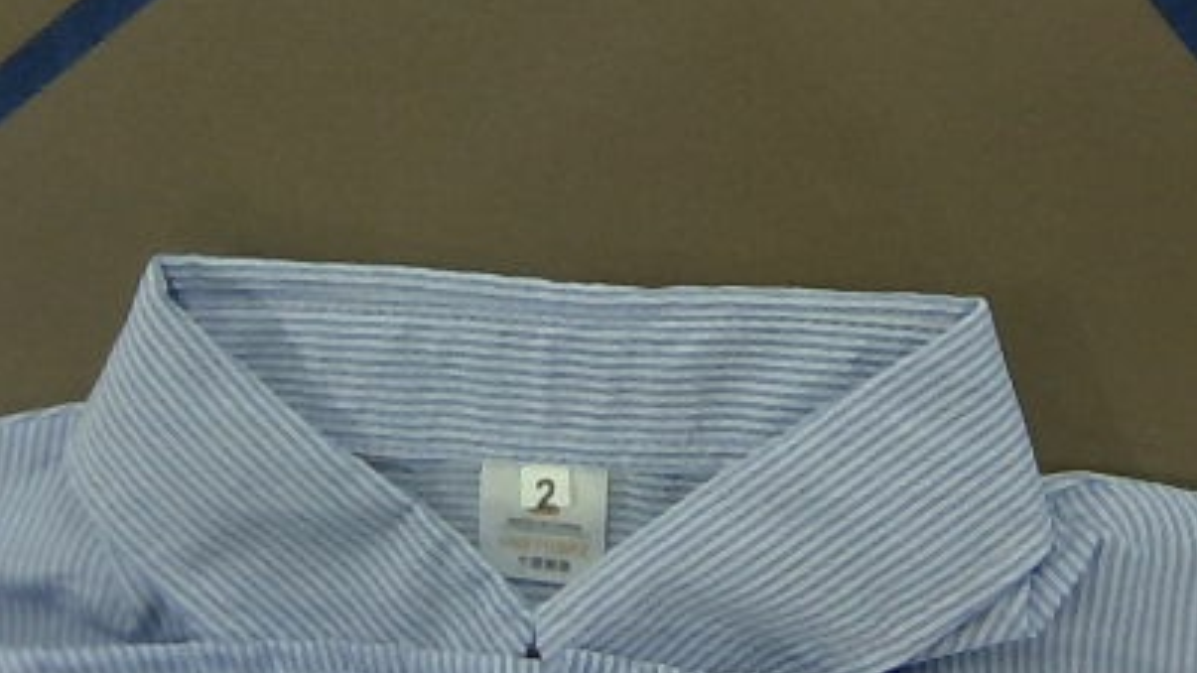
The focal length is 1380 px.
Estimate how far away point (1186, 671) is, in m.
0.266
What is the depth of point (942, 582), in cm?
26.4
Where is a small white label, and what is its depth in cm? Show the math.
Position in the image: (543, 510)
Opposite edges: (481, 519), (603, 524)
Size in the image = sqrt((603 - 481)^2 + (524 - 519)^2) = 122 px
Real size ≈ 2.4 cm
Depth = focal length * real size / size in the image = 1380 * 2.4 / 122 = 27.1 cm
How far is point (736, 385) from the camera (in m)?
0.271
